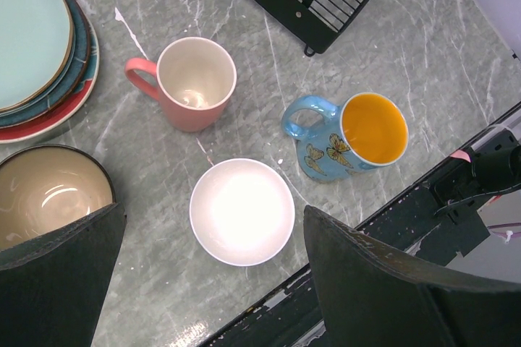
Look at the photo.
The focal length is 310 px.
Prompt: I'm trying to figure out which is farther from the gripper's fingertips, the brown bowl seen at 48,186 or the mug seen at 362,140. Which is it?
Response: The mug

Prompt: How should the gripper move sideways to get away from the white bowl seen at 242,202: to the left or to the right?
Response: Left

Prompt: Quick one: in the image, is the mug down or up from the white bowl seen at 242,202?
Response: Up

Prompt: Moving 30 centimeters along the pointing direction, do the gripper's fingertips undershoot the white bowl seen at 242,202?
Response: No

